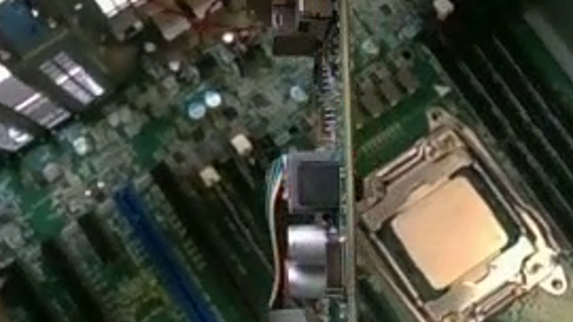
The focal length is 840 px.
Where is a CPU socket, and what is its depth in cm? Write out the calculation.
Position in the image: (461, 246)
Opposite edges: (391, 162), (505, 306)
Size in pixels = √((505 − 391)² + (306 − 162)²) = 184 px
Physical size ≈ 8.3 cm
Distance from the camera = focal length × physical size / size in pixels = 840 × 8.3 / 184 = 37.9 cm
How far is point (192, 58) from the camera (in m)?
0.408
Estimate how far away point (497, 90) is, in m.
0.399
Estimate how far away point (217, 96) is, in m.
0.396
